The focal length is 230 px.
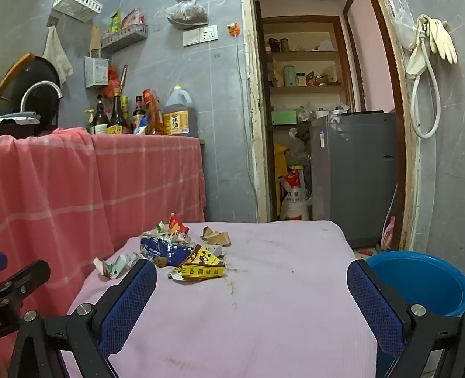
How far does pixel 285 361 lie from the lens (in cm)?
15.5

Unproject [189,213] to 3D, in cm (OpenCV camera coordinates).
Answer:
(-15.3, 8.4, 78.9)

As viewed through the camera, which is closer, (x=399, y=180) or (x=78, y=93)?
(x=78, y=93)

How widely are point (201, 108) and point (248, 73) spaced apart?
0.249 metres

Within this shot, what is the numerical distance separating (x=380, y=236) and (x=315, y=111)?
1.294 m

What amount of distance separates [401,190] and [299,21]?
76.49 inches

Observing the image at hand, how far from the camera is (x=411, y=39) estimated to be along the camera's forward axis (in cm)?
56.0

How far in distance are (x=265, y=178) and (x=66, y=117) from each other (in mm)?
930

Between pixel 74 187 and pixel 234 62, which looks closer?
pixel 74 187

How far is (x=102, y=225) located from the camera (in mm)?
394

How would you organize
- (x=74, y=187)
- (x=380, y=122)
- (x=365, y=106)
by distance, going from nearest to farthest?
(x=74, y=187) < (x=380, y=122) < (x=365, y=106)

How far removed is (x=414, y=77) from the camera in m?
0.602

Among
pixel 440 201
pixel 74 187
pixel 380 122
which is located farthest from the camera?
pixel 380 122

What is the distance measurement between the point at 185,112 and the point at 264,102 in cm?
33.8

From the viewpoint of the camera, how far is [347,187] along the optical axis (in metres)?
1.191

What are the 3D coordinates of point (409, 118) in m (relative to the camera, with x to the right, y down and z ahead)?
(0.772, -0.321, 0.738)

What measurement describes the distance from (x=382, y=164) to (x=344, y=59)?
1293 millimetres

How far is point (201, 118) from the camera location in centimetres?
93.5

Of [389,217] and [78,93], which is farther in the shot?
[389,217]

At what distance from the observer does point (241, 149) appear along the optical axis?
36.61 inches

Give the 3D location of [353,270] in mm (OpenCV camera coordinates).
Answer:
(58, 40, 94)

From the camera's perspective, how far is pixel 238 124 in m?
0.912

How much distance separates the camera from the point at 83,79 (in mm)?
813
